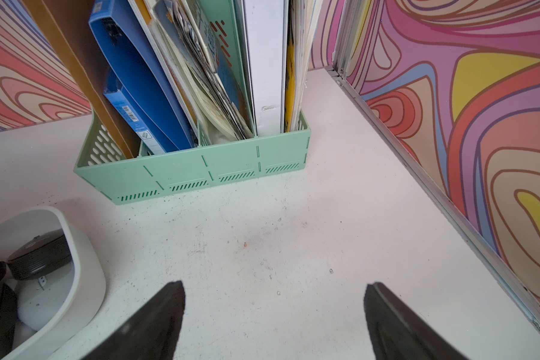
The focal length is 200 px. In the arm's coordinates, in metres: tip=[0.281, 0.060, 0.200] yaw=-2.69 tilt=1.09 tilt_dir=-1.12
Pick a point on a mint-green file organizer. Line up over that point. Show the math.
Mint-green file organizer: at (148, 176)
Where the gripper would land: (278, 319)
Gap right in the picture: about -0.194 m
Gap up in the picture: about 0.163 m
Picture right, in the arm's axes = (cos(yaw), sin(yaw)) = (cos(-2.69), sin(-2.69)) = (-0.900, -0.436)
Picture up, in the arm's axes = (-sin(yaw), cos(yaw)) = (0.436, -0.900)
Move = gap right * picture right + gap up * picture up = -0.194 * (-0.900, -0.436) + 0.163 * (0.436, -0.900) = (0.246, -0.062) m
New position = tip + move = (0.281, 0.060) + (0.246, -0.062) = (0.527, -0.002) m
Distance to move = sqrt(0.246^2 + (-0.062)^2) = 0.254 m
Already lined up (within 0.02 m)? 0.254 >= 0.02, so no
